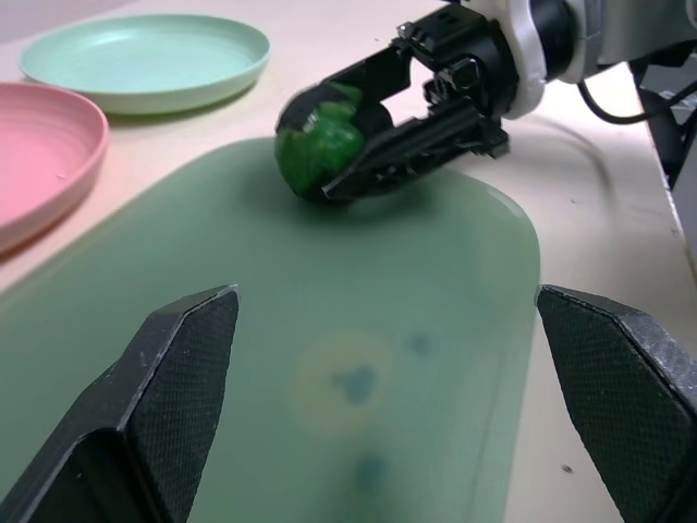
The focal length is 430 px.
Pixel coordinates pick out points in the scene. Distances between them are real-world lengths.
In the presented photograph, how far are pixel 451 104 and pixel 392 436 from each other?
13.9 centimetres

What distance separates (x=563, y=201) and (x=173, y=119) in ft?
0.902

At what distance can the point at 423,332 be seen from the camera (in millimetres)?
178

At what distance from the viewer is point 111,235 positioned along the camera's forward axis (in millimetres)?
220

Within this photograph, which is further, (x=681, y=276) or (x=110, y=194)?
(x=110, y=194)

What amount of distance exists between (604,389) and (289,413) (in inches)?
4.16

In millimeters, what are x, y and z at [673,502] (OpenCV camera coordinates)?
(46, 34, 61)

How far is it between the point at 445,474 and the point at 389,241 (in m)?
0.114

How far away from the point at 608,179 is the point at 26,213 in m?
0.321

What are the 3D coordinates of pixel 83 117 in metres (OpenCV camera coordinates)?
(-0.175, -0.097, 0.280)

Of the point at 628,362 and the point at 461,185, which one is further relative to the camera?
the point at 461,185

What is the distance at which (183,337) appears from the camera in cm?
7.4

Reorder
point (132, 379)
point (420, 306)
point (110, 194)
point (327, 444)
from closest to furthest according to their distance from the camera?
point (132, 379) → point (327, 444) → point (420, 306) → point (110, 194)

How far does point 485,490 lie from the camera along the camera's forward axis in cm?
13.4

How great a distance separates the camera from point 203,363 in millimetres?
81

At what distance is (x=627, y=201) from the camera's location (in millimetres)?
250

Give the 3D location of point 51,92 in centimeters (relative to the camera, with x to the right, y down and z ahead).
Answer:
(-20.1, -11.6, 28.6)

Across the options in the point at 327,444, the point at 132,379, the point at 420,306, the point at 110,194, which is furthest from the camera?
the point at 110,194

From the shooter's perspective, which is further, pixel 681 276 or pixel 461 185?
pixel 461 185

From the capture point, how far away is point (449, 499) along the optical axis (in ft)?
0.434

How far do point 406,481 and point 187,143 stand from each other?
0.831 ft

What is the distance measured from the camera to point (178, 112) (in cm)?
32.7

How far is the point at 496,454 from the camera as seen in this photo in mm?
142
